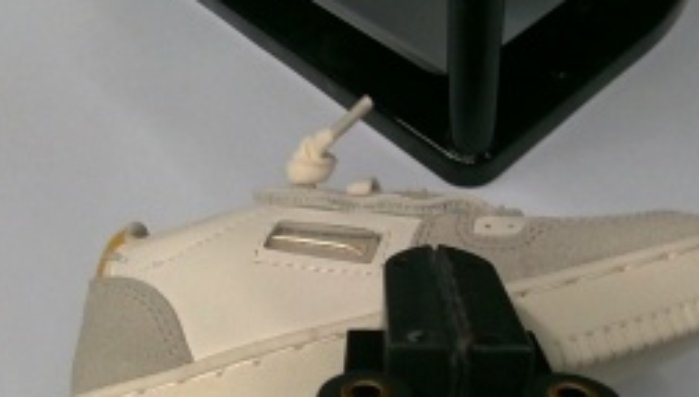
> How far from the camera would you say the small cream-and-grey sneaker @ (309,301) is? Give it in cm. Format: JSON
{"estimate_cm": 10.9}
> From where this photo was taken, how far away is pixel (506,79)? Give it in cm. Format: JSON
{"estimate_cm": 23.4}
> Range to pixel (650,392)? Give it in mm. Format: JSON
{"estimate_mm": 163}
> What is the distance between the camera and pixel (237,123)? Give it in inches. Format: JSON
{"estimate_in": 10.0}
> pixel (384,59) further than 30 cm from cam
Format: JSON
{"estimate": false}
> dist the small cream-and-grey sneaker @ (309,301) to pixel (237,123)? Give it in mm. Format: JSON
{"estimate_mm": 157}
